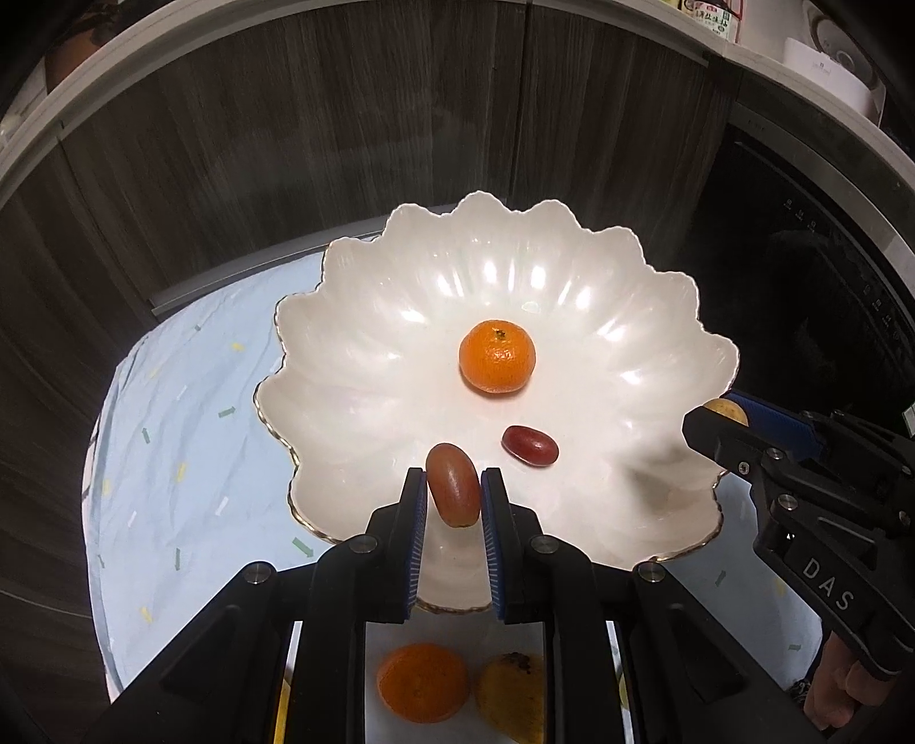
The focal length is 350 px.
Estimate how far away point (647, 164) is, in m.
0.450
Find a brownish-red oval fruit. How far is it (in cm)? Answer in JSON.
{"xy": [453, 484], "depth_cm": 11.3}
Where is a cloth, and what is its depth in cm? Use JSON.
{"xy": [172, 458], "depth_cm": 19.8}
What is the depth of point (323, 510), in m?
0.135
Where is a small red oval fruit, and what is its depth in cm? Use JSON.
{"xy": [529, 445], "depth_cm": 19.1}
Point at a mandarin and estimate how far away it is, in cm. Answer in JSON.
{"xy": [496, 356], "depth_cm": 20.2}
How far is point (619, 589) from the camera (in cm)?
6.5
